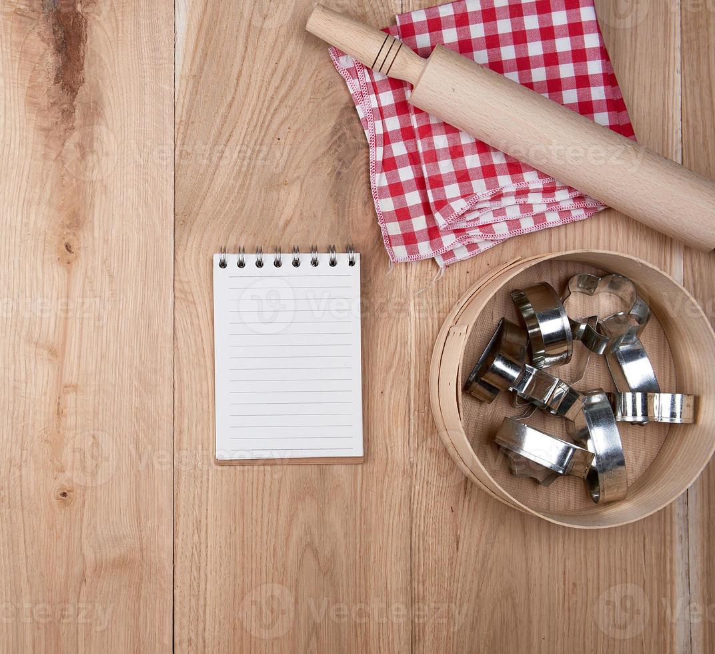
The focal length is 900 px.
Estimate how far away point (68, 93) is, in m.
0.652
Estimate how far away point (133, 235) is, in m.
0.652
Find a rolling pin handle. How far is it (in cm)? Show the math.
Location: (367, 45)
Endpoints: (309, 16), (421, 73)
Size in pixels = sqrt((421 - 309)**2 + (73 - 16)**2) = 126 px
Real size ~ 8.6 cm
Distance from the camera = focal length * real size / size in pixels = 900 * 8.6 / 126 = 61.4 cm
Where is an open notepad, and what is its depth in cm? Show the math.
Location: (287, 358)
Endpoints: (285, 255), (289, 462)
Size in pixels = sqrt((289 - 285)**2 + (462 - 255)**2) = 207 px
Real size ~ 14.9 cm
Distance from the camera = focal length * real size / size in pixels = 900 * 14.9 / 207 = 64.8 cm
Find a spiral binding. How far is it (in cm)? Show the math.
Location: (293, 256)
Endpoints: (219, 257), (355, 256)
Size in pixels = sqrt((355 - 219)**2 + (257 - 256)**2) = 136 px
Real size ~ 9.7 cm
Distance from the camera = focal length * real size / size in pixels = 900 * 9.7 / 136 = 64.2 cm
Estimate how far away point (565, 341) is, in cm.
61.3
